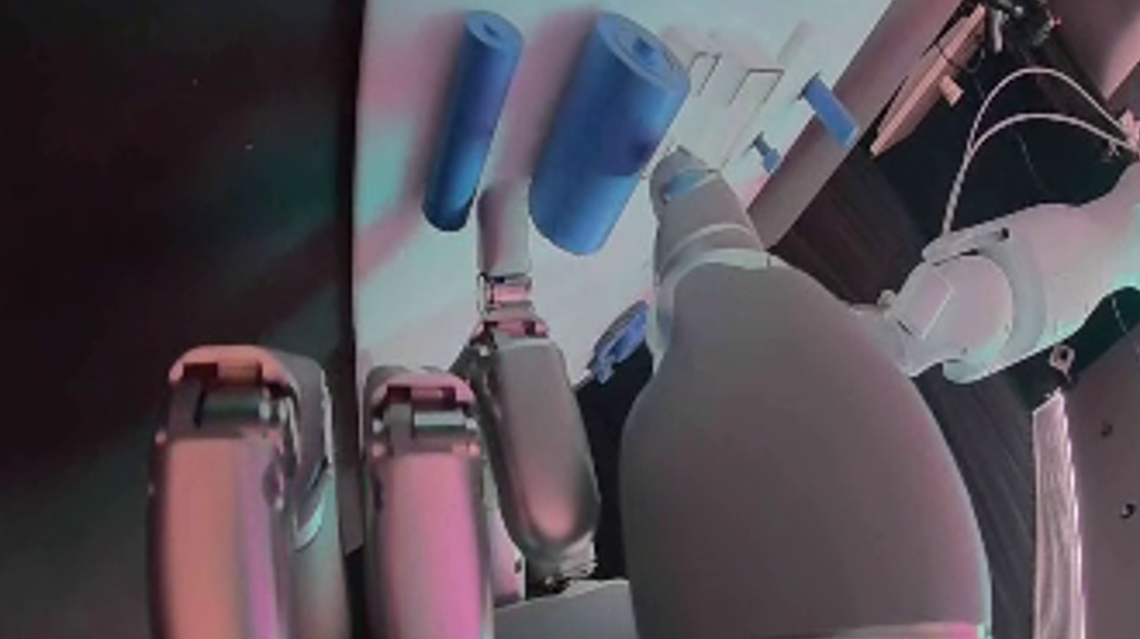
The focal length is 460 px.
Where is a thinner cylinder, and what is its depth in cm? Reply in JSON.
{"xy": [475, 115], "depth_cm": 10.0}
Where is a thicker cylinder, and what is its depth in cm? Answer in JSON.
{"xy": [609, 132], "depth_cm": 12.7}
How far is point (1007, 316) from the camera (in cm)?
30.7
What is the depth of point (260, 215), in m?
0.095
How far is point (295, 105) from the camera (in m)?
0.085
